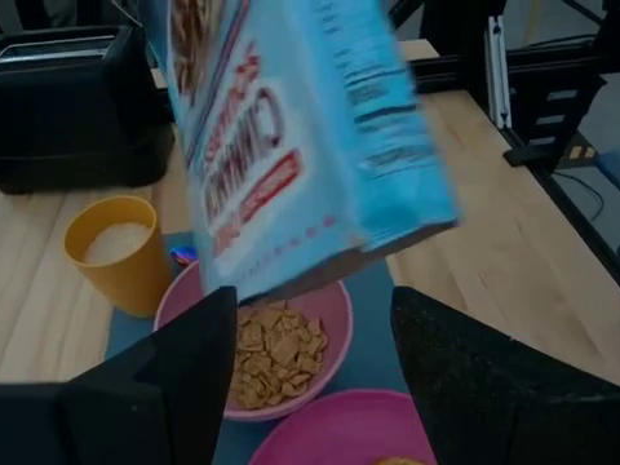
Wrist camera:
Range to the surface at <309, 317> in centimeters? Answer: 34.9 cm
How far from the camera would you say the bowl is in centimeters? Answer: 35.0 cm
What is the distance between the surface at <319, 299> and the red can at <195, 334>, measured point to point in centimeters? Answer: I don't see any red can in this image.
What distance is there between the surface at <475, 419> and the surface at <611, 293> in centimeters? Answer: 43.6 cm
